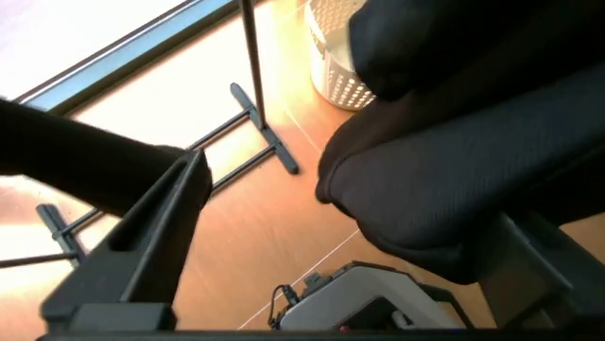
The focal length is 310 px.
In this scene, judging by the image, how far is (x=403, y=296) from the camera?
777 millimetres

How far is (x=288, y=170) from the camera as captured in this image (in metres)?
1.075

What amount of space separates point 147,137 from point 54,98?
0.333m

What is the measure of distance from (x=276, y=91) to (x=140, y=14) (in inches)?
22.20

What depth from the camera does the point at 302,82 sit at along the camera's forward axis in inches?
45.98

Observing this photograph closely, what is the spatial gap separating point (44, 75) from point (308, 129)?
3.060 ft

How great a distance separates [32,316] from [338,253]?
991mm

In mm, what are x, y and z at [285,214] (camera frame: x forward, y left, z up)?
(1056, 53, -150)

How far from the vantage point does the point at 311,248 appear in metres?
1.038

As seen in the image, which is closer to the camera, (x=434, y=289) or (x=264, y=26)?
(x=434, y=289)

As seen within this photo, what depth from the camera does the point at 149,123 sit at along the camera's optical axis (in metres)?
1.073

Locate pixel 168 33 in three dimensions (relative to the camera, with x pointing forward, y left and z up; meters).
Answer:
(1.120, 0.486, 0.505)

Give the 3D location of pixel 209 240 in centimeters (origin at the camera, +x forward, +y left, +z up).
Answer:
(101.8, 30.3, -23.0)

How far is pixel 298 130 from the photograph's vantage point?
112.3 cm

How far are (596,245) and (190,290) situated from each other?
1.373 m

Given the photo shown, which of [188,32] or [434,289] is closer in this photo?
[434,289]

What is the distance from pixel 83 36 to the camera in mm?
1057

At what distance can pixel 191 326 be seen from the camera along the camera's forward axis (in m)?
0.950

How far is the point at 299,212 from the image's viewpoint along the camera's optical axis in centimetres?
106.1

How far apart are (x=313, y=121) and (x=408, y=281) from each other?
2.057 ft
